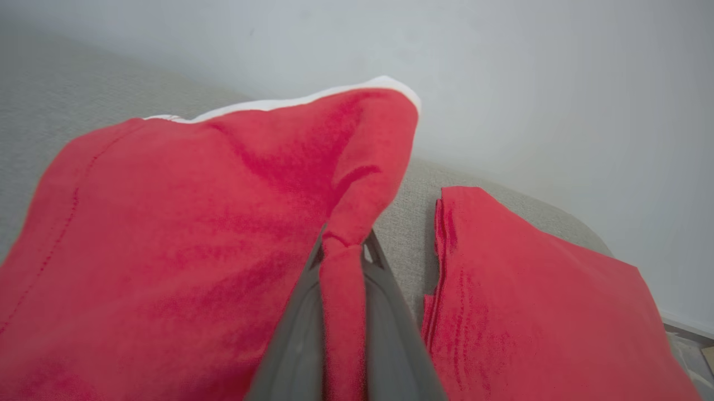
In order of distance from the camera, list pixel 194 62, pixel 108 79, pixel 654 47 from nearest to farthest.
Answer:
1. pixel 108 79
2. pixel 654 47
3. pixel 194 62

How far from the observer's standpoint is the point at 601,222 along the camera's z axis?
1.470 ft

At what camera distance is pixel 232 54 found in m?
0.379

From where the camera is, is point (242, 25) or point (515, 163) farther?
point (515, 163)

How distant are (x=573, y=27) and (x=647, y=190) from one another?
11.16 inches

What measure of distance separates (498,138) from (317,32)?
0.930ft

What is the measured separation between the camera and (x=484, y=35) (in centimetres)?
30.5

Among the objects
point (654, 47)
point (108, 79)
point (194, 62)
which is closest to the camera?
point (108, 79)

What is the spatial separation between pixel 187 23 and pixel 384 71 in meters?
0.276

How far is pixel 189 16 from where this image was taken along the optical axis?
35.3cm

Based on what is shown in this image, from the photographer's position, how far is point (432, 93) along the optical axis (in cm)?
36.3

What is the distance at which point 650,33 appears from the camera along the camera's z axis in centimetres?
26.7

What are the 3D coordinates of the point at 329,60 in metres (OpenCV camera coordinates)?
(-0.037, -0.214, 0.359)

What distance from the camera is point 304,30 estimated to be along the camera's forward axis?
13.40 inches

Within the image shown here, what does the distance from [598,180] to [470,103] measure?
234mm

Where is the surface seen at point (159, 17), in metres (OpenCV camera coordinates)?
(-0.271, -0.281, 0.359)

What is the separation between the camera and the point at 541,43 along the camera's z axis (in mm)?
298

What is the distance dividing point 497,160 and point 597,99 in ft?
0.440

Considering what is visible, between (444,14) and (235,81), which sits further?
(235,81)

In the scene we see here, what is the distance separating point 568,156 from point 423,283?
362mm

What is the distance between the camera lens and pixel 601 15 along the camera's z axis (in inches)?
10.51

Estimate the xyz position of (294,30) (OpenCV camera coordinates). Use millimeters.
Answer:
(-79, -244, 342)

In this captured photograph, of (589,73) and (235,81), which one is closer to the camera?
(589,73)
